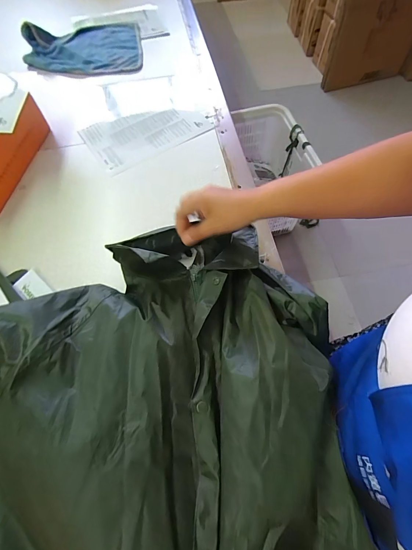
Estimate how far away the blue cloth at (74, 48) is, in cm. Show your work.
Edge pixels: (23, 56), (143, 59)
Physical size ~ 35.6 cm
Size in pixels = sqrt((143 - 23)**2 + (59 - 56)**2) = 120 px
Focal length ~ 280 px
Depth = focal length * physical size / size in pixels = 280 * 35.6 / 120 = 83.1 cm
